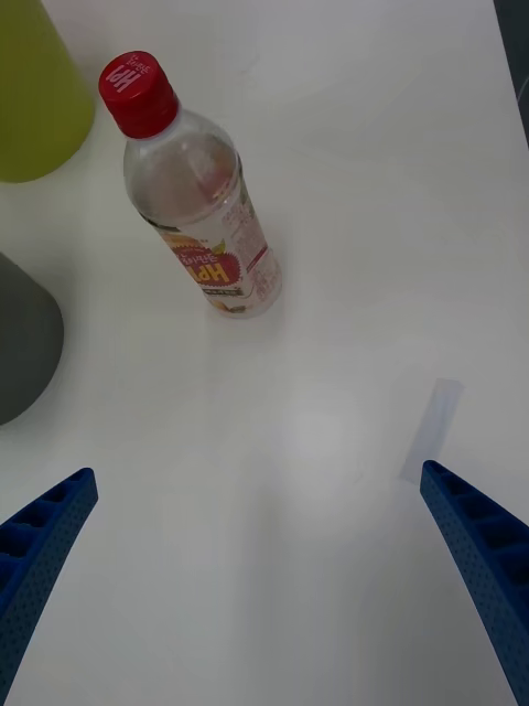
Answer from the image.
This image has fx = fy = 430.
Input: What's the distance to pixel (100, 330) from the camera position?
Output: 402 mm
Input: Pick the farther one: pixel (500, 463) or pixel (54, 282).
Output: Pixel (54, 282)
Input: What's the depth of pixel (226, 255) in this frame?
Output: 280 mm
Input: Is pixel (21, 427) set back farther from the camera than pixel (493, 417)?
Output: Yes
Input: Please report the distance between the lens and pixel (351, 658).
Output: 286 mm
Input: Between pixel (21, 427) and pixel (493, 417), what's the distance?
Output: 394 mm
